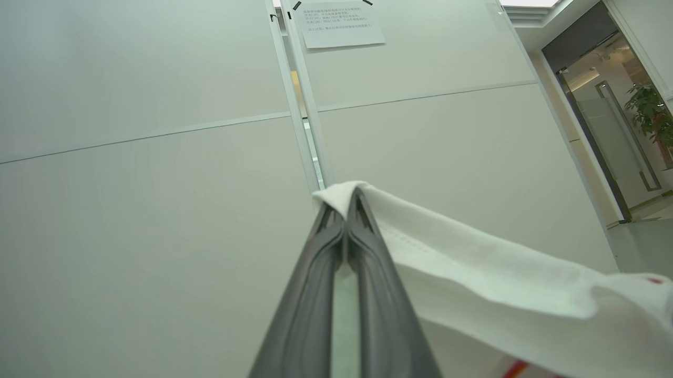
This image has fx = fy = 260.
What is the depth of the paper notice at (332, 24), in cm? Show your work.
Physical size: about 30.1 cm
Opposite edges: (296, 26), (376, 22)
Size in pixels = sqrt((376 - 296)^2 + (26 - 22)^2) = 80 px
Distance from the camera = focal length * physical size / size in pixels = 260 * 30.1 / 80 = 97.8 cm
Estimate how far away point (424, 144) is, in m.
0.870
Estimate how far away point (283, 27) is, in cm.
90.3
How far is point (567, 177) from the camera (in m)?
0.936
